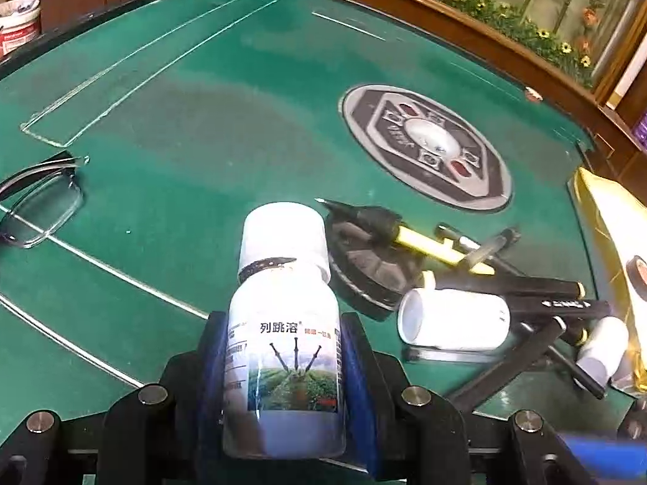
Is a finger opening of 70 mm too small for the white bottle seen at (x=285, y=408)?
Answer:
No
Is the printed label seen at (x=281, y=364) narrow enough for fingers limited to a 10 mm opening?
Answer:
No
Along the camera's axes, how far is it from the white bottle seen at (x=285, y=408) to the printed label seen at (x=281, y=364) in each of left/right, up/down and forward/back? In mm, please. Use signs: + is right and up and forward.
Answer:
(-1, 10, 5)
